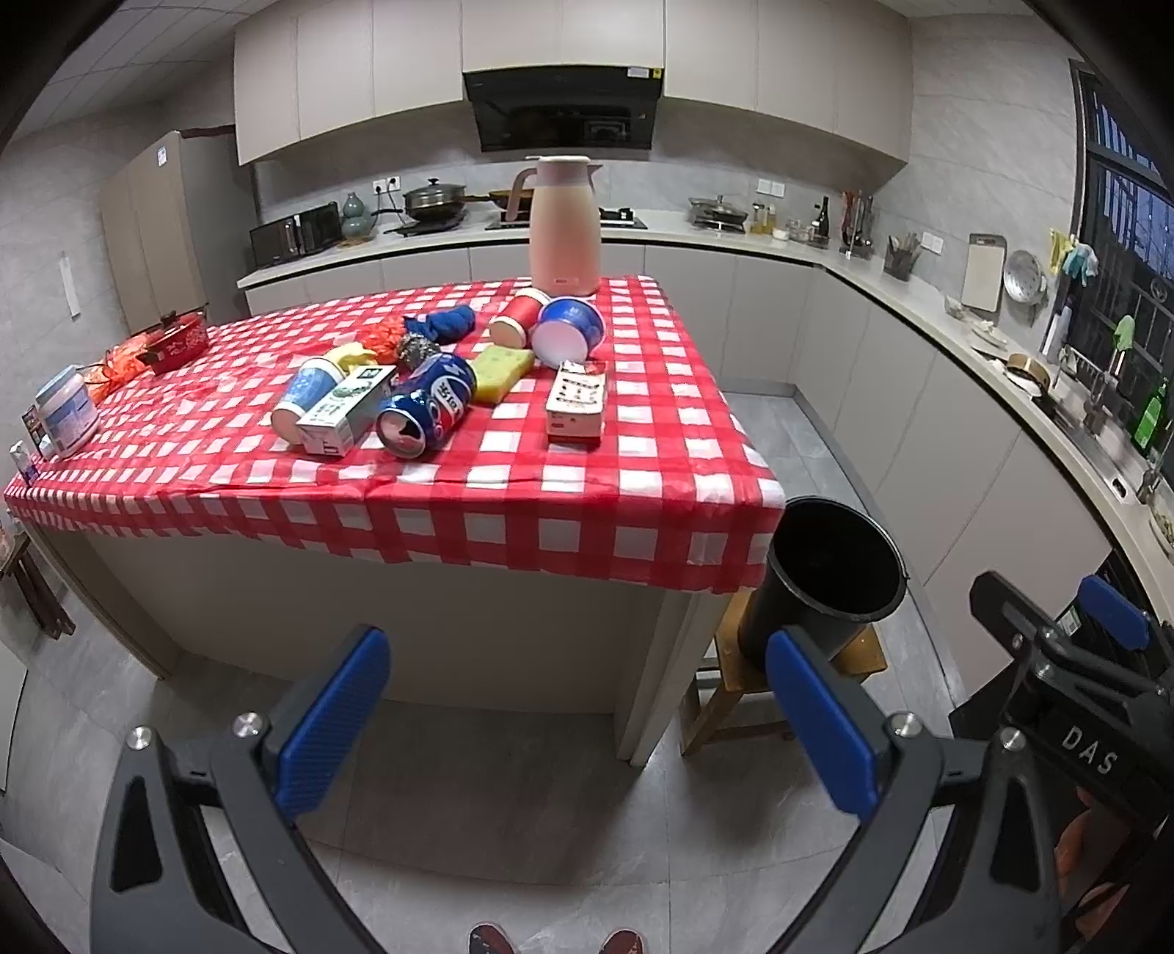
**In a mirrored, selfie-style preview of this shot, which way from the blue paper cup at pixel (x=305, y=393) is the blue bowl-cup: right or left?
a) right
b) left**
b

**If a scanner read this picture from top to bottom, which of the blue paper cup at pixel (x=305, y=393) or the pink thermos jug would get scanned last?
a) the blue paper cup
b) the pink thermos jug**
a

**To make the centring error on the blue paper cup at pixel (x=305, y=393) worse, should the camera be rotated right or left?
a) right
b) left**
a

